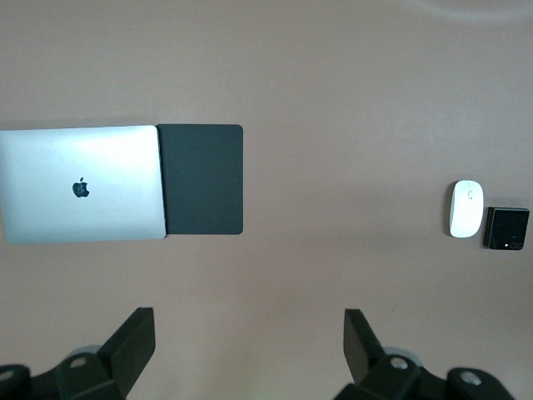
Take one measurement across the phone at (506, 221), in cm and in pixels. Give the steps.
Real size ≈ 8.5 cm
Edge pixels: (505, 249), (507, 207)
Apparent size = √((507 - 505)² + (249 - 207)²) = 42 px
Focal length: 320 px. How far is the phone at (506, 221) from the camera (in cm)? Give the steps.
Depth = focal length · real size / apparent size = 320 · 8.5 / 42 = 64.8 cm
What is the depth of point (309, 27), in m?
0.577
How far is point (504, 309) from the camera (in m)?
0.672
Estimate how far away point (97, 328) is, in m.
0.647
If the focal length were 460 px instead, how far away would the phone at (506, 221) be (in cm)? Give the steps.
Depth = focal length · real size / apparent size = 460 · 8.5 / 42 = 93.1 cm
